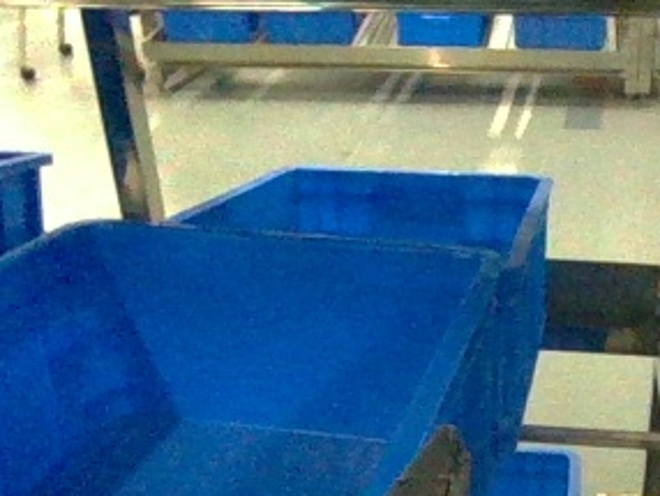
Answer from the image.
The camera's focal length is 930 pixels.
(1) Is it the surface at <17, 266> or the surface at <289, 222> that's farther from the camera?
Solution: Of the surface at <17, 266> and the surface at <289, 222>, the one sitting further away is the surface at <289, 222>.
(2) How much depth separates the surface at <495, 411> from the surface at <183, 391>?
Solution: Relative to the camera, the surface at <183, 391> is deeper than the surface at <495, 411> by 5.3 in.
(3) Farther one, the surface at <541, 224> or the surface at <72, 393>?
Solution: Comparing the surface at <72, 393> and the surface at <541, 224>, the more distant object is the surface at <541, 224>.
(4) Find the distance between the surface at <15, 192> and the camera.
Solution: The z-distance from the camera to the surface at <15, 192> is 47.8 in.
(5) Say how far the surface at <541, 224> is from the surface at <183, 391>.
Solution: Measured point to point, the surface at <541, 224> and the surface at <183, 391> are 13.4 in apart.
